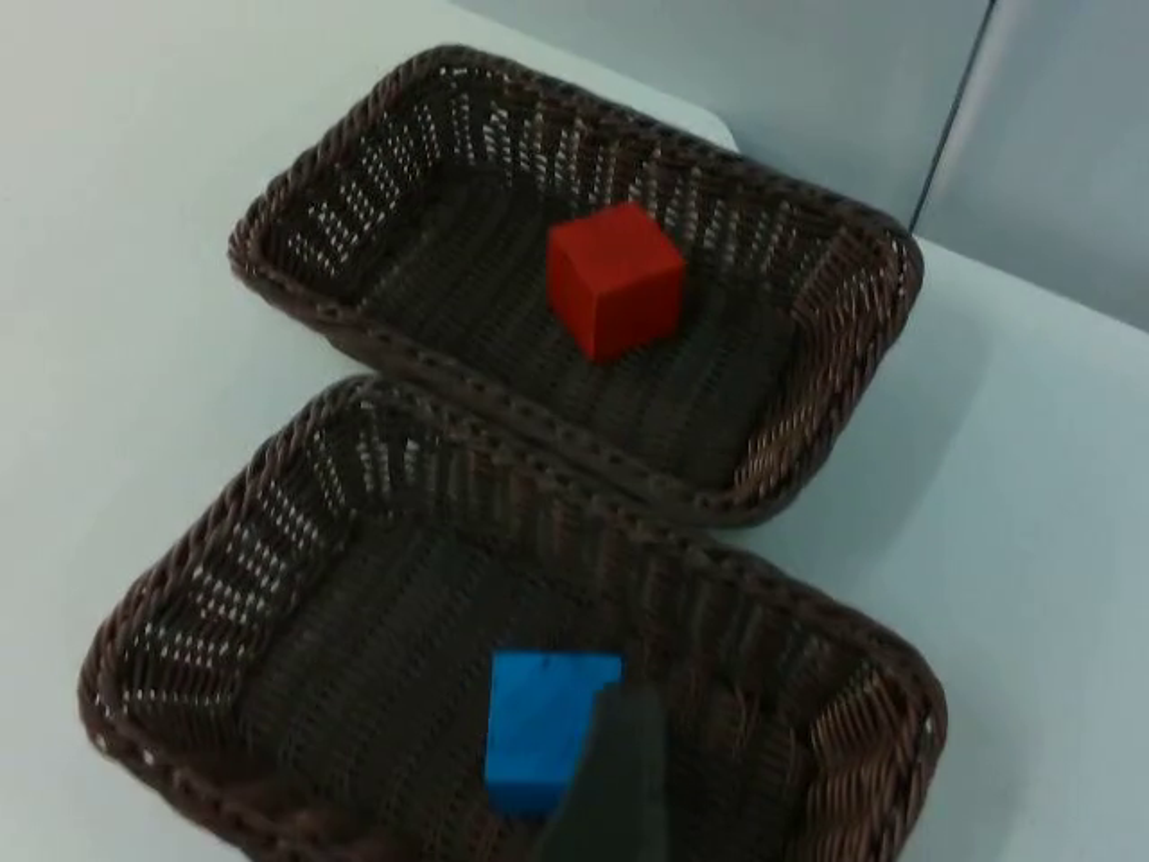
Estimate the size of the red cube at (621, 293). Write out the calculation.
Real size ≈ 6.7 cm
Endpoints: (588, 215), (643, 344)
Size in pixels = √((643 - 588)² + (344 - 215)²) = 140 px
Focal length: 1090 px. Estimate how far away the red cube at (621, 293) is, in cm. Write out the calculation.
Distance from the camera = focal length × real size / size in pixels = 1090 × 6.7 / 140 = 52.2 cm
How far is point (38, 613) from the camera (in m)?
0.49
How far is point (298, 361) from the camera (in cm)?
56.2
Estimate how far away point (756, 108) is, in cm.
62.6
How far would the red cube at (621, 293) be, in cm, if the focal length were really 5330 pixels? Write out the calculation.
Distance from the camera = focal length × real size / size in pixels = 5330 × 6.7 / 140 = 255.1 cm
